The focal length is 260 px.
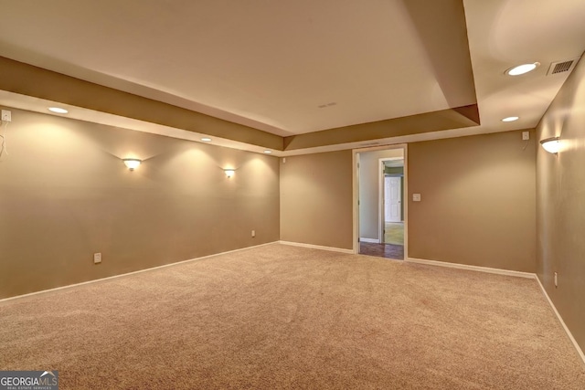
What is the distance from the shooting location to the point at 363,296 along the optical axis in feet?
10.5

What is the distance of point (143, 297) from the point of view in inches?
126

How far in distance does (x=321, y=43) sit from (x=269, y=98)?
142 centimetres

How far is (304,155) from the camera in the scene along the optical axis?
249 inches

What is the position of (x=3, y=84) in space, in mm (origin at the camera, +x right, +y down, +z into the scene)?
(-2751, -1052, 2496)

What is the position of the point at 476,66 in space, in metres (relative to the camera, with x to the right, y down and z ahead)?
(1.43, -1.00, 2.04)

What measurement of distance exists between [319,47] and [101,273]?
4045 mm

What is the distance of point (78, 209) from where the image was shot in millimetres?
3477

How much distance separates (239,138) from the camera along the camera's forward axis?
16.1ft

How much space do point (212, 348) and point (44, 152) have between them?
316cm

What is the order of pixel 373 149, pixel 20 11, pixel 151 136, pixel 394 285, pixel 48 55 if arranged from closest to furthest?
pixel 20 11
pixel 48 55
pixel 394 285
pixel 151 136
pixel 373 149

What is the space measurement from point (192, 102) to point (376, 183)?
197 inches

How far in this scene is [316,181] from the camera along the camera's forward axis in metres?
6.12

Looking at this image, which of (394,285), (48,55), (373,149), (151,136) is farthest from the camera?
(373,149)

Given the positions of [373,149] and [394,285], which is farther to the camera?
[373,149]

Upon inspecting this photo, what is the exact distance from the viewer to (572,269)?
2.15 meters

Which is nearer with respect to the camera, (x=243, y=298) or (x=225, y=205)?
(x=243, y=298)

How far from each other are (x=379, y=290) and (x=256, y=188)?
3.64 m

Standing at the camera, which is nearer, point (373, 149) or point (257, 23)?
point (257, 23)

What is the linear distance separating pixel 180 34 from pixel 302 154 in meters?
4.38

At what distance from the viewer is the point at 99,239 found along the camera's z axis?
12.0 ft

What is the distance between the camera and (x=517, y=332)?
2.35 meters

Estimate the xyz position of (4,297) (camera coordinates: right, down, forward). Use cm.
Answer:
(-325, 115, 296)
